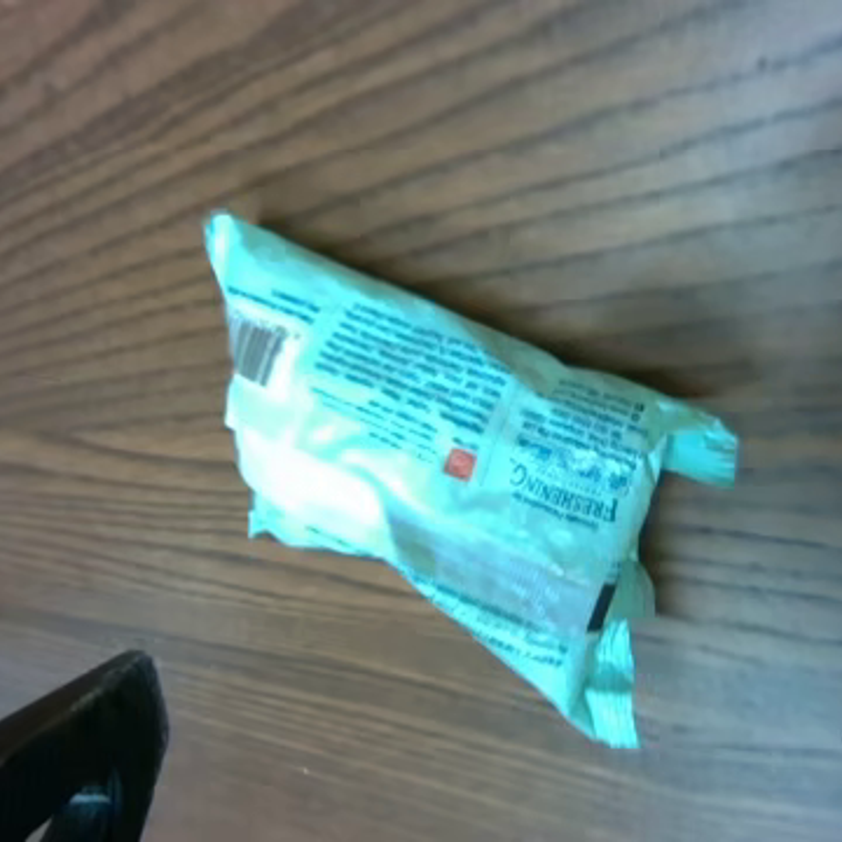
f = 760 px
The lateral offset of the packet seen at 450,457 from the gripper fingertips is 1.0cm to the left.
From the hand camera's perspective, the packet seen at 450,457 is offset from the gripper centerline by 0.4cm up.
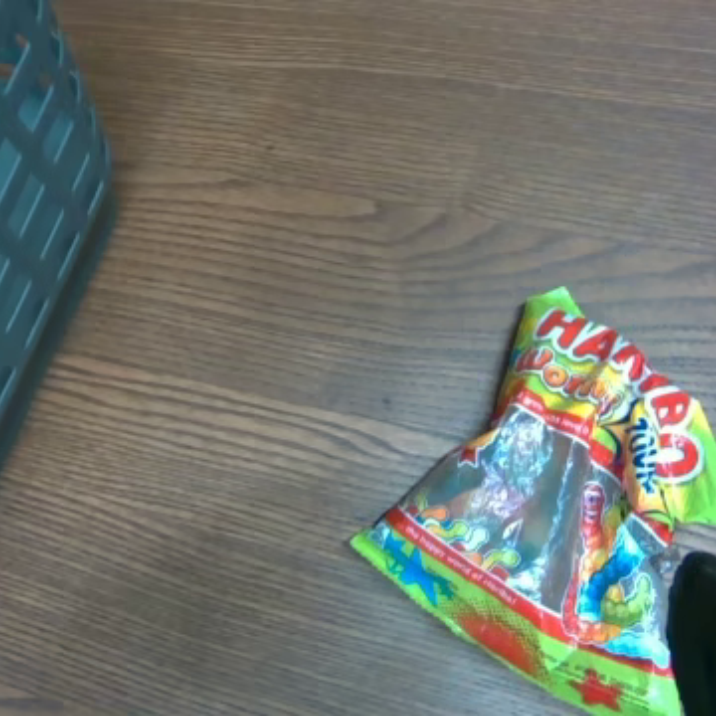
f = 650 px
The lateral offset of the candy bag seen at 524,537 from the gripper fingertips is 8.4cm to the right.
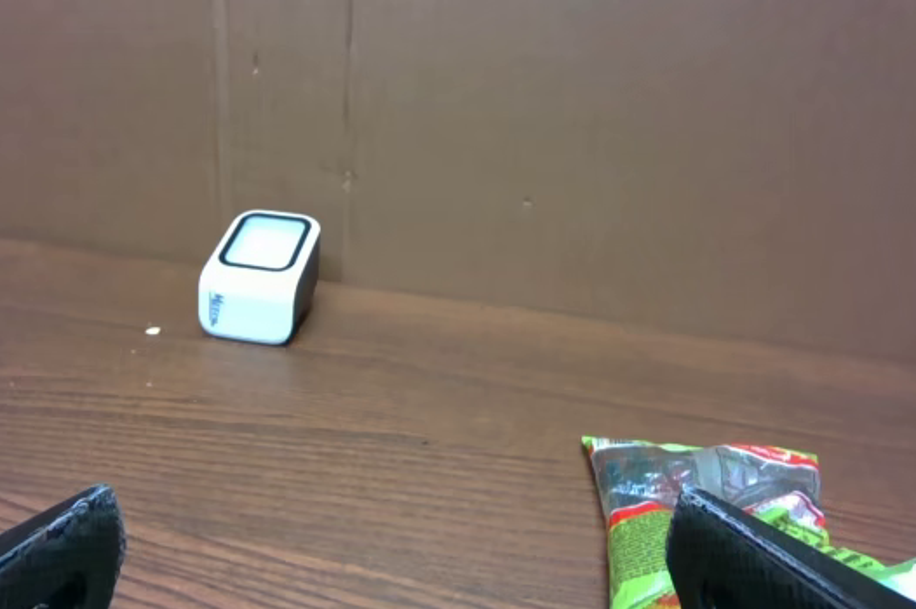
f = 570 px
The lateral offset of the packet seen at 763,477 from the gripper fingertips is 21.5cm to the right.
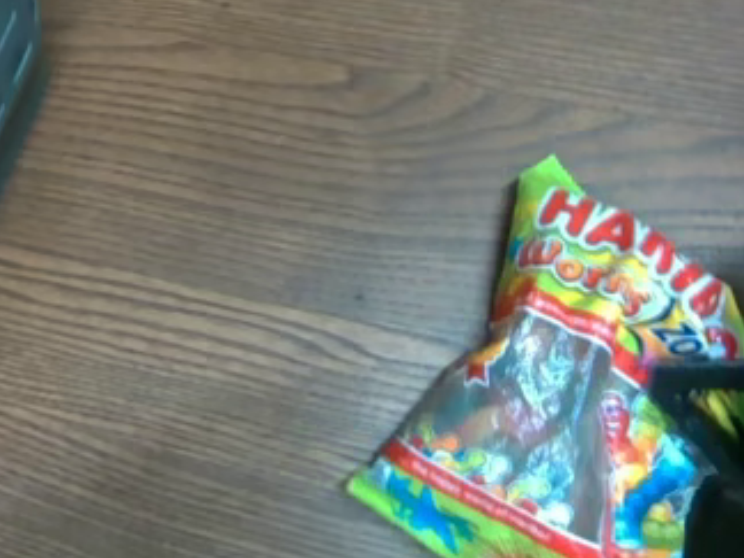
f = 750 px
The lateral offset of the candy bag seen at 533,471 from the gripper fingertips is 8.9cm to the right.
